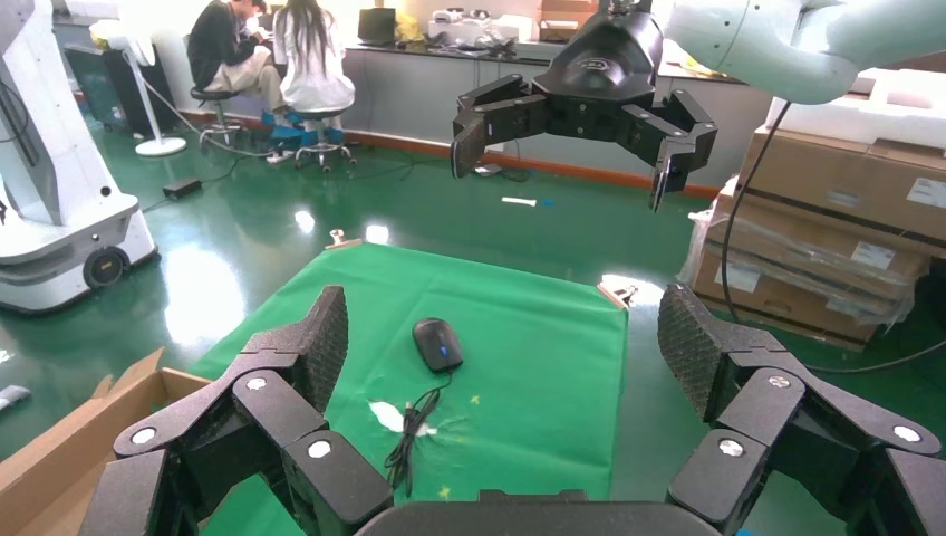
Check the length of the mouse at pixel x=436, y=342. I need it in millimeters. Return JSON. Answer: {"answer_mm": 94}
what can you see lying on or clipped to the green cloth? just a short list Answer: a wired computer mouse and metal clips
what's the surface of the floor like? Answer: smooth, glossy and reflective
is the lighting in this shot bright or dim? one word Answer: bright
How broad is the mouse at pixel x=436, y=342? I need it in millimeters. Return JSON. Answer: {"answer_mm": 62}
